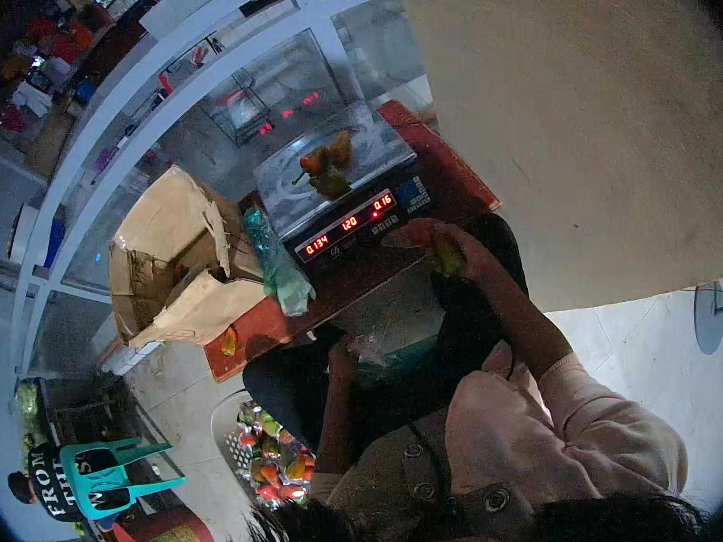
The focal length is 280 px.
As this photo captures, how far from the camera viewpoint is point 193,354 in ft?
4.281

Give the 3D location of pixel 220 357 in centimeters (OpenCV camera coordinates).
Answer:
(-37.9, 23.6, 67.0)

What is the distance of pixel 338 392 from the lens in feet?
1.559

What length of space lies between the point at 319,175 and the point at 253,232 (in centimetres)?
20.4

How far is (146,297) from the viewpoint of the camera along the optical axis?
0.618m

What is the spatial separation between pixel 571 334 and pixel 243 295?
1094 millimetres

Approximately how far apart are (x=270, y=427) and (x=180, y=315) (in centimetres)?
44.5

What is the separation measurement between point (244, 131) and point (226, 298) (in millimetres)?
3439

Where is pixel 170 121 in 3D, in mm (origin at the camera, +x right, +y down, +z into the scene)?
(-440, -345, 474)

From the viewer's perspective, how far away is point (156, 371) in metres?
1.273

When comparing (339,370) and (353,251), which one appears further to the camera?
(353,251)

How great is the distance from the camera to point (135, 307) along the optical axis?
568mm

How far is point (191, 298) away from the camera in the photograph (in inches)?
17.90

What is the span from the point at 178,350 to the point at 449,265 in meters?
1.490

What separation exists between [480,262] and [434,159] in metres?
0.328

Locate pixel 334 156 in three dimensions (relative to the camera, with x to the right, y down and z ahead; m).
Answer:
(-0.057, -0.244, 0.567)

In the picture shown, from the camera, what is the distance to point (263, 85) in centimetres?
288.9

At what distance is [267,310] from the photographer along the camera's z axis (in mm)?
648

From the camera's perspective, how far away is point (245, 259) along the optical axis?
1.882ft
